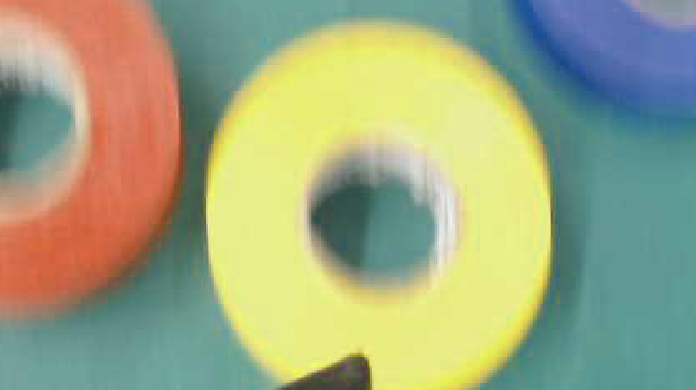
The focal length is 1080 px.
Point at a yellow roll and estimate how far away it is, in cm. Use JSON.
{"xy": [499, 223], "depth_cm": 23.5}
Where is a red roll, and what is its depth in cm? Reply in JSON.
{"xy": [117, 163], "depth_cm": 23.0}
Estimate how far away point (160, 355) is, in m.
0.244
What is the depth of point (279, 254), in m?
0.229
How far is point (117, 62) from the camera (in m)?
0.233
